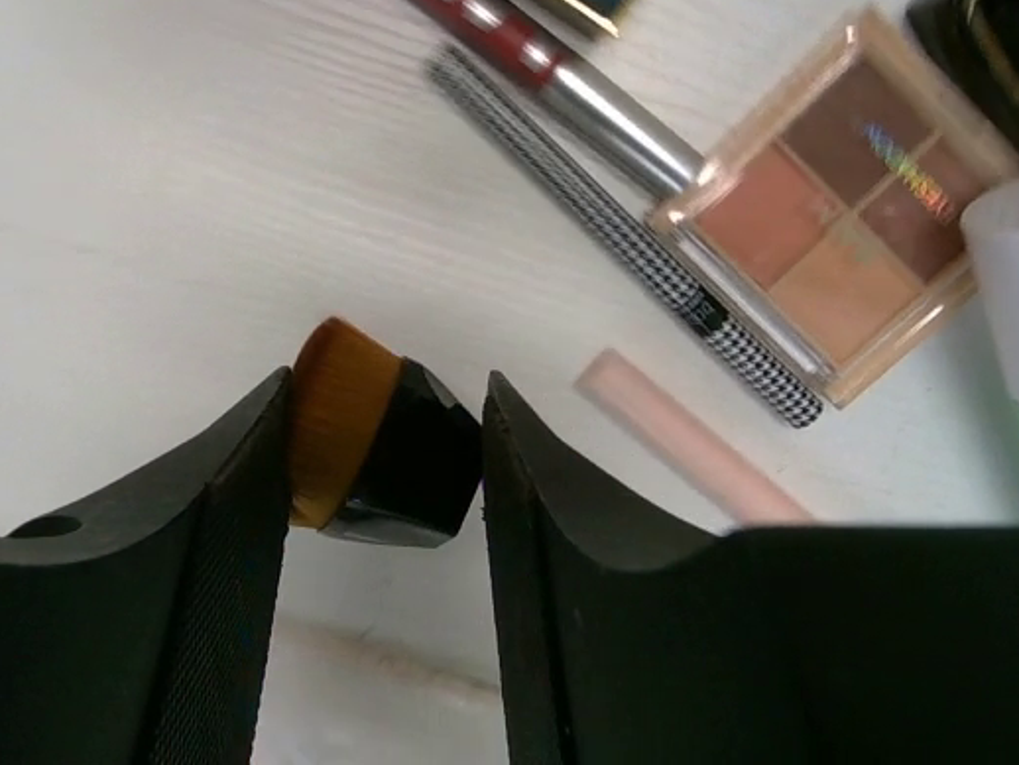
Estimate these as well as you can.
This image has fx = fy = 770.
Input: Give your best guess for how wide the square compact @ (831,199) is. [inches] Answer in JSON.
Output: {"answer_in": 2.6}
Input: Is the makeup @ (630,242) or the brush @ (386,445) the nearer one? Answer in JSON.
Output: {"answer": "brush"}
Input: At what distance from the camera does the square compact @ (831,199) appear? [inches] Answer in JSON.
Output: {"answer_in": 7.0}
